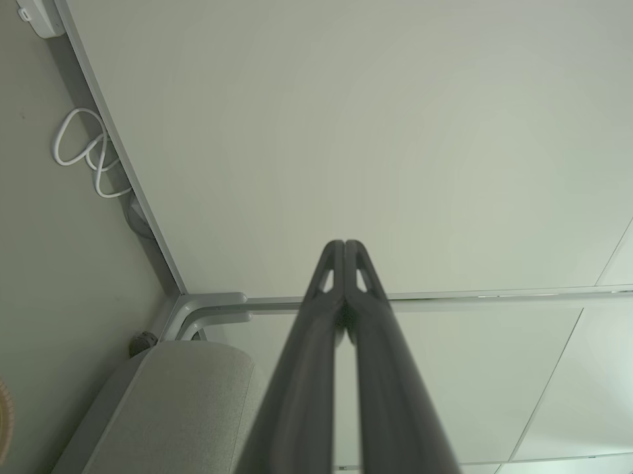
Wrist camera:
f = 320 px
distant one of the surface at (619, 54), the surface at (497, 338)	The surface at (497, 338).
the surface at (401, 195) z-depth	71.7 centimeters.
closer one (the surface at (489, 299), the surface at (450, 83))	The surface at (450, 83).
distance from camera to the surface at (102, 197)	75.1 centimeters.
the surface at (345, 143)–the surface at (450, 83) distance	23.3 centimeters.
range to the surface at (345, 143)	66.1 centimeters.
